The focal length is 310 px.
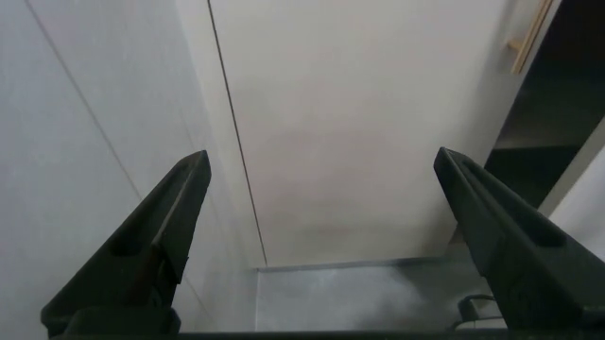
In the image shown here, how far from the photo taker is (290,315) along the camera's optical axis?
670 mm

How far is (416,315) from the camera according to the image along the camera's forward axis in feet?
2.234

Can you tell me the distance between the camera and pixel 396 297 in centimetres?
70.6

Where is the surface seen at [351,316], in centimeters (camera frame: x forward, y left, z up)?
(67.4, -10.7, -31.3)

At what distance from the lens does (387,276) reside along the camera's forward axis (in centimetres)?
74.0

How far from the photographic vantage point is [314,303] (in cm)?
68.9

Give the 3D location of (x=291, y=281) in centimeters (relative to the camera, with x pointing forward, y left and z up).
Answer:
(72.0, 2.4, -25.2)

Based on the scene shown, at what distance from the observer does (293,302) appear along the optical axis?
27.11 inches

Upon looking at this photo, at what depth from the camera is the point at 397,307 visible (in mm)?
692

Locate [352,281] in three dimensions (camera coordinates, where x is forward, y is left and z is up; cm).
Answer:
(72.5, -11.7, -25.4)

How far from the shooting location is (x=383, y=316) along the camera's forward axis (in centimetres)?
67.7

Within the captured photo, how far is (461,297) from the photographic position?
0.713 meters
